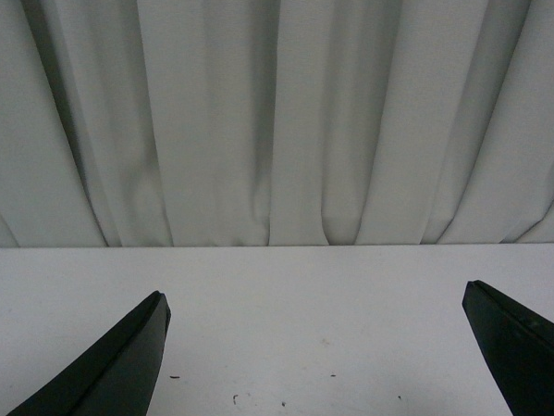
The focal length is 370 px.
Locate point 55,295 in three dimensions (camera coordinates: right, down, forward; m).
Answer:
(-0.288, 0.113, 0.468)

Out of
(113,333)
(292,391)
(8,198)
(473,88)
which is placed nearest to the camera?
(113,333)

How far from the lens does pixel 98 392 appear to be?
70 millimetres

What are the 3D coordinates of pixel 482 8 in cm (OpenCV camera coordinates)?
(19.8, -19.2, 35.8)

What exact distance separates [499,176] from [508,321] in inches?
18.33

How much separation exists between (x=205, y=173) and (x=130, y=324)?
1.285ft

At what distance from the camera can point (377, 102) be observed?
44.1cm

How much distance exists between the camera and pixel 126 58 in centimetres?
40.0

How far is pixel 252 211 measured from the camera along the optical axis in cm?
51.6

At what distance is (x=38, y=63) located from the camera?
407 mm

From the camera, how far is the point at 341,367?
0.383m

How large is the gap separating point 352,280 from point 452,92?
259mm

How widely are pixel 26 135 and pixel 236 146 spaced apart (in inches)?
10.05

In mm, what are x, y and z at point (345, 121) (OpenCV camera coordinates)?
(83, -104, 448)

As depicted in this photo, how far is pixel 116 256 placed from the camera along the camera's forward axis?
0.537m

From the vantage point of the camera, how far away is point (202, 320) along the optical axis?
0.437 metres

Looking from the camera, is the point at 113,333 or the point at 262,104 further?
the point at 262,104

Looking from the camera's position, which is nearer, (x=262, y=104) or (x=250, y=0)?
(x=250, y=0)

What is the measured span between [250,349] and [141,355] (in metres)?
0.338

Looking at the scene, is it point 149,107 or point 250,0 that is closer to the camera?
point 250,0

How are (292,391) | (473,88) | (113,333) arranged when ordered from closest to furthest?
(113,333), (292,391), (473,88)

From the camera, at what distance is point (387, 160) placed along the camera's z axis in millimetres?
456

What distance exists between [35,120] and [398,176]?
1.465ft
